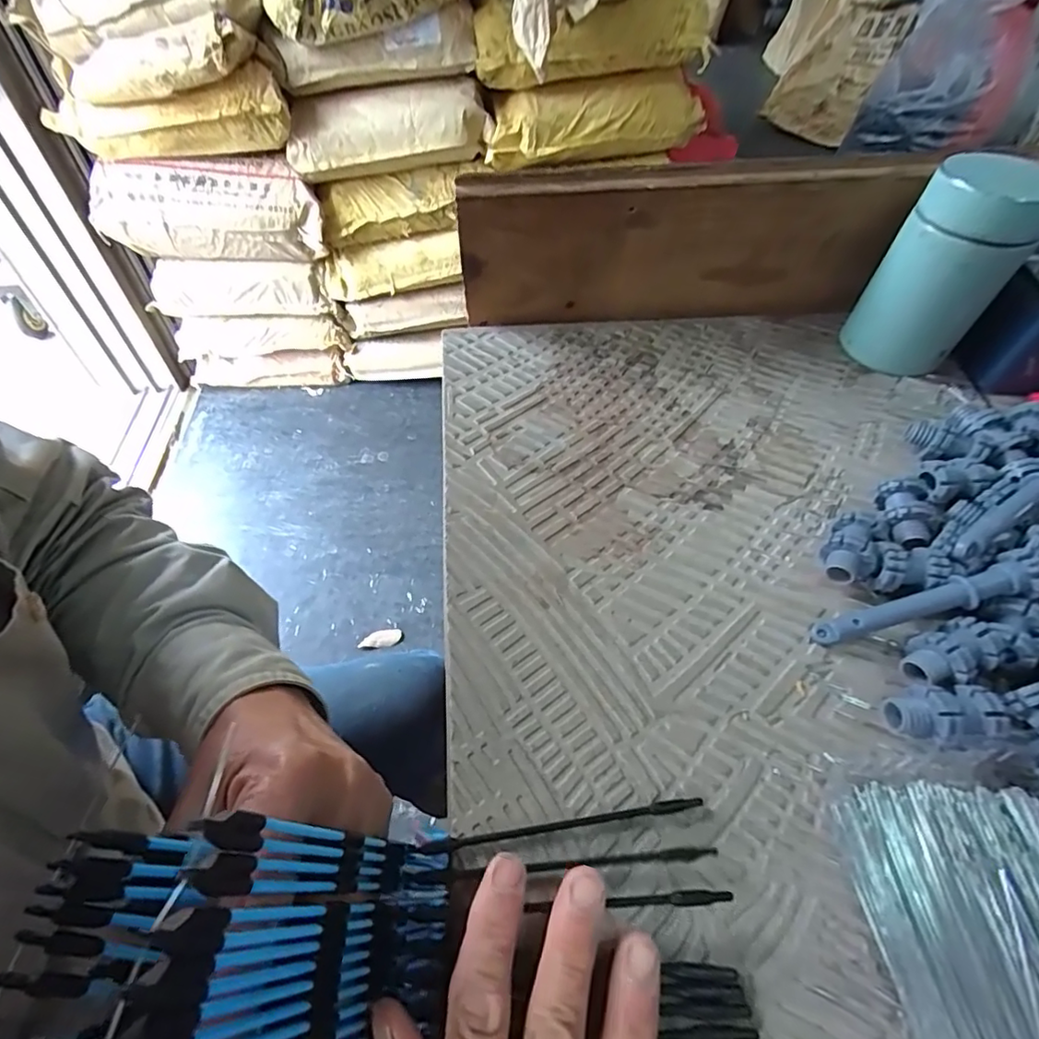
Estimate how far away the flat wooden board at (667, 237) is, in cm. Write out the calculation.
Endpoints: (459, 247), (905, 219)
Real span ≈ 30.6 cm
Span in pixels = √((905 - 459)² + (247 - 219)²) = 447 px
Focal length ≈ 550 px
Depth = focal length · real span / span in pixels = 550 · 30.6 / 447 = 37.7 cm
